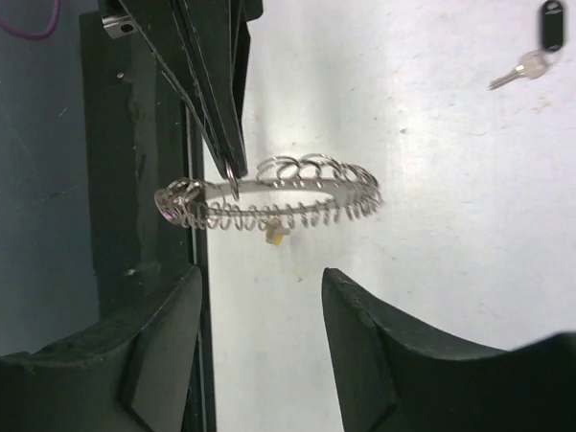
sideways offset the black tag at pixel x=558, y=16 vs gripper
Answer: right 28 centimetres
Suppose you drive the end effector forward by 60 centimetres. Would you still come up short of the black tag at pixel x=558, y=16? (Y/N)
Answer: N
